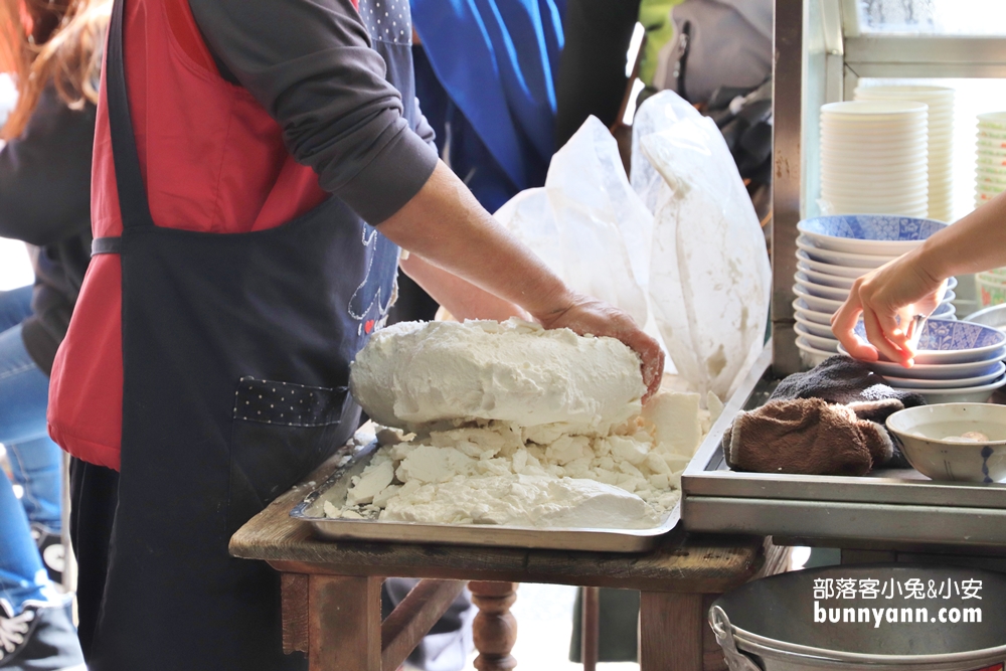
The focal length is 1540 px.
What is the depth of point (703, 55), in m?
2.732
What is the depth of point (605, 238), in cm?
230.9
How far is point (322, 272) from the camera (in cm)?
180.7
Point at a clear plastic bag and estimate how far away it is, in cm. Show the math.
Pixel: (706, 255)
Edge pixels: (679, 98), (724, 396)
Size in the image = sqrt((724 - 679)^2 + (396 - 98)^2) = 301 px
Actual size: about 43.6 cm
Distance = focal length * actual size / size in the image = 1540 * 43.6 / 301 = 223.1 cm
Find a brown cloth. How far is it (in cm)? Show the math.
Pixel: (805, 439)
Edge pixels: (724, 437), (891, 445)
Size in the image = sqrt((891 - 724)^2 + (445 - 437)^2) = 167 px
Actual size: about 17.3 cm
Distance = focal length * actual size / size in the image = 1540 * 17.3 / 167 = 159.5 cm
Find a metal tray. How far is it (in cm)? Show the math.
Pixel: (462, 531)
Edge pixels: (296, 507), (655, 543)
Size in the image = sqrt((655 - 296)^2 + (543 - 507)^2) = 361 px
Actual size: about 37.5 cm
Distance = focal length * actual size / size in the image = 1540 * 37.5 / 361 = 160.0 cm
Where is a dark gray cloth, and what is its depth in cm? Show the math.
Pixel: (847, 388)
Edge pixels: (783, 380), (924, 400)
Size in the image = sqrt((924 - 783)^2 + (400 - 380)^2) = 142 px
Actual size: about 16.2 cm
Distance = focal length * actual size / size in the image = 1540 * 16.2 / 142 = 175.7 cm
